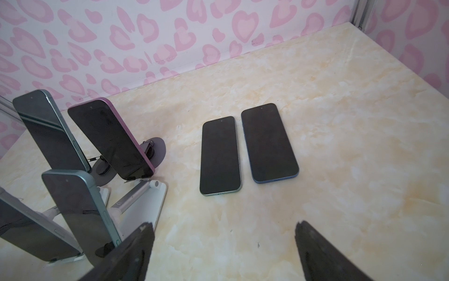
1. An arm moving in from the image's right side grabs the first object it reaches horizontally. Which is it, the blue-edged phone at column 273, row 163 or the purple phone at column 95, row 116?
the blue-edged phone
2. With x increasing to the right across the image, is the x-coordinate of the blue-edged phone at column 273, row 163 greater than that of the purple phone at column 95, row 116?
yes
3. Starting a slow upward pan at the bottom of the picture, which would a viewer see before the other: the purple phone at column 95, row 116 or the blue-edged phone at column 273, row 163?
the blue-edged phone
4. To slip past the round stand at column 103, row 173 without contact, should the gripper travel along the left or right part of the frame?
right
